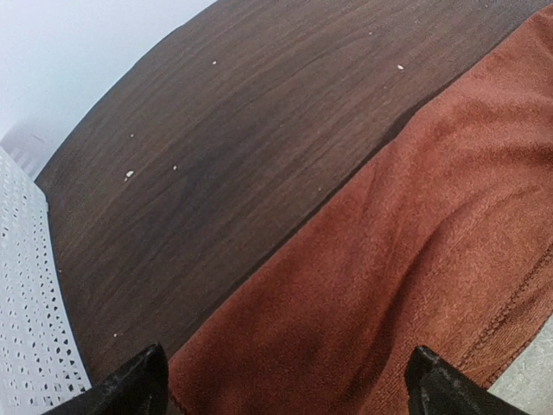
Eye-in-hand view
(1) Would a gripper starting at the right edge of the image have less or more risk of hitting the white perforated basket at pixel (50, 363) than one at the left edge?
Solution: less
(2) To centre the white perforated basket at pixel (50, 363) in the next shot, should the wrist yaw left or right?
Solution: left
